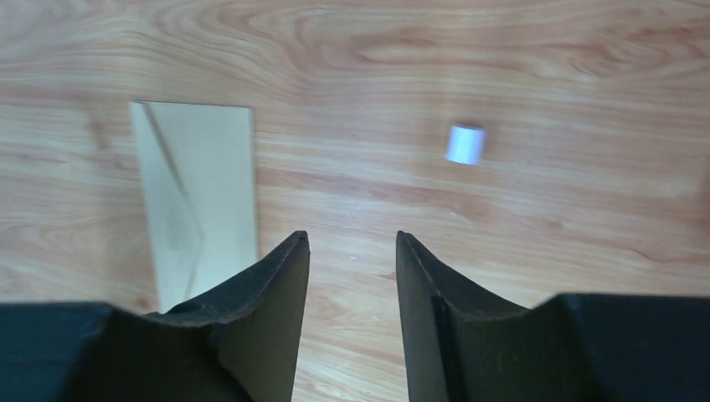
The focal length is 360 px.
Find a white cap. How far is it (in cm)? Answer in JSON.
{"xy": [466, 137], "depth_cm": 21.4}
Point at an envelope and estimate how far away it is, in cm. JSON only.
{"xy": [193, 137], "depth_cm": 28.5}
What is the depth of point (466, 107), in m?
0.23
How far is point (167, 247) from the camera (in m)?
0.33
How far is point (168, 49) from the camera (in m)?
0.27
